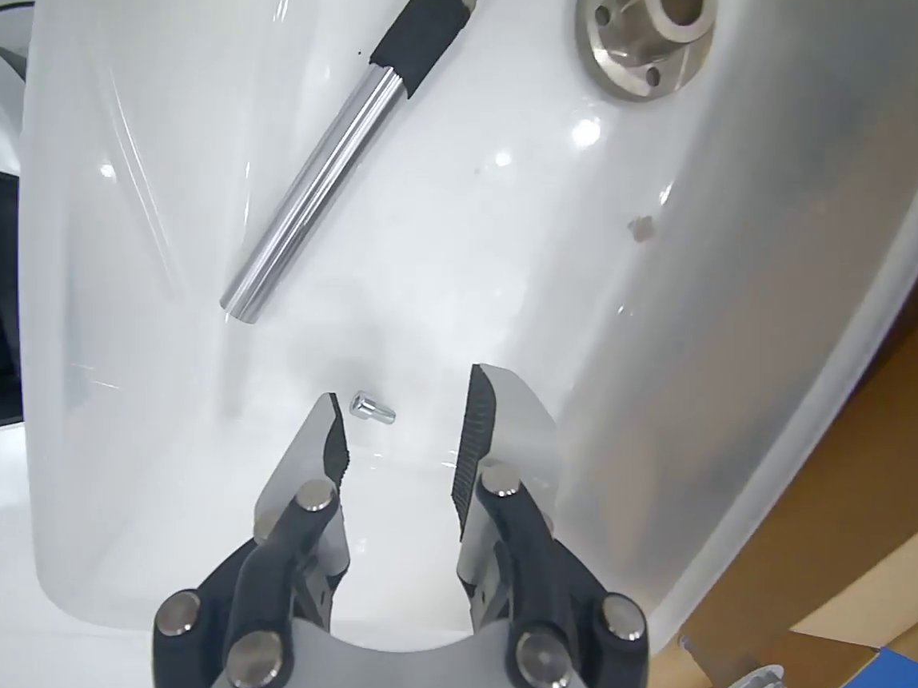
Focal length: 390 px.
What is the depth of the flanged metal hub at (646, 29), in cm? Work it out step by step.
Real size ≈ 4.7 cm
Edges: (577, 29), (713, 29)
Apparent size = 713 − 577 = 136 px
Depth = focal length × real size ÷ apparent size = 390 × 4.7 ÷ 136 = 13.5 cm
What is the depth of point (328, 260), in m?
0.17
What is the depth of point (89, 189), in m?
0.14
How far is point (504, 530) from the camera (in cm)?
7.3
